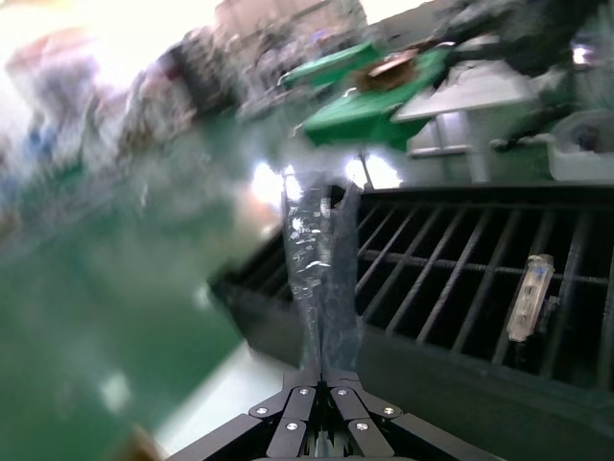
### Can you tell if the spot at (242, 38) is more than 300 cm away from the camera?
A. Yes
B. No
A. Yes

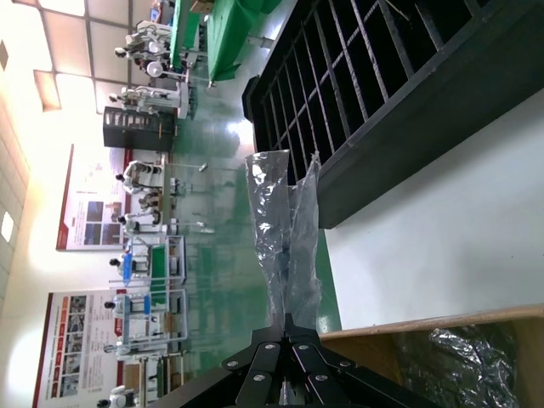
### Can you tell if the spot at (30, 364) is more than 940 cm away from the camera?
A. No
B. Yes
A. No

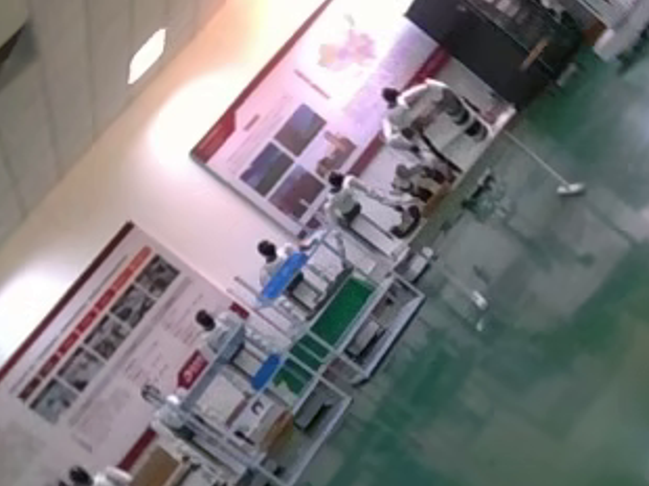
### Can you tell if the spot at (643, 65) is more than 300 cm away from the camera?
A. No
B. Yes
B. Yes

